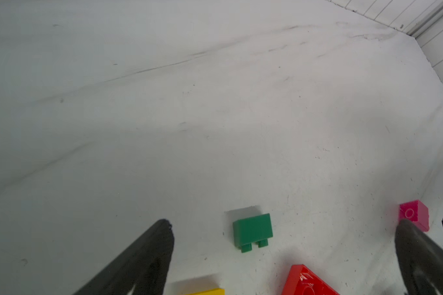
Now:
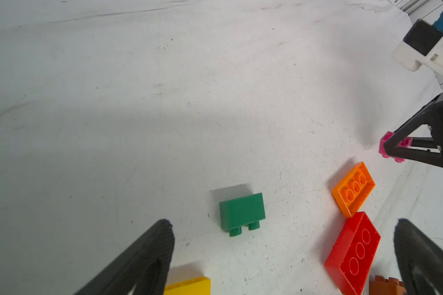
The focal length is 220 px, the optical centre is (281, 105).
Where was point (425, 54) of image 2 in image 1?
moved
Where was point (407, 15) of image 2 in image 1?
[414, 39]
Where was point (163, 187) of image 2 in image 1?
[186, 208]
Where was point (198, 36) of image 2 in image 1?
[215, 80]
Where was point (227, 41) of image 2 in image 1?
[239, 81]
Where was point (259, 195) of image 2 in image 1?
[267, 215]
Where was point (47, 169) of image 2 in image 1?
[102, 193]
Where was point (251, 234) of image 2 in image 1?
[261, 252]
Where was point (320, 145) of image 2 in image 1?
[326, 169]
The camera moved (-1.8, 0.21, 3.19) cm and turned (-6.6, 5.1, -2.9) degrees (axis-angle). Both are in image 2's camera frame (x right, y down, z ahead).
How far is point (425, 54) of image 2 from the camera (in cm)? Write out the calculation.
Match in image 1: it moved, so can't triangulate
Depth by eye ≈ 22.9 cm
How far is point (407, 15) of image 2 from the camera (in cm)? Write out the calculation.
Match in image 1: (414, 39)
Lens distortion: small, but non-square pixels can throw off triangulation
Depth by eye ≈ 73.1 cm
